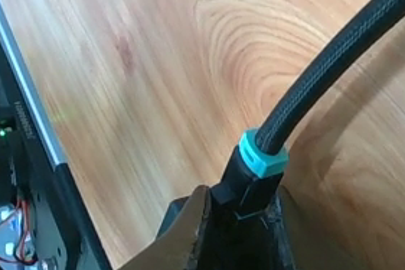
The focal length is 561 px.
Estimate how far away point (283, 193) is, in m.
0.142
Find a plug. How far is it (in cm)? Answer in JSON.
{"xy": [257, 169], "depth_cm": 12.8}
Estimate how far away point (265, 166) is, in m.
0.127
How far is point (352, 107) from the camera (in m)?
0.125
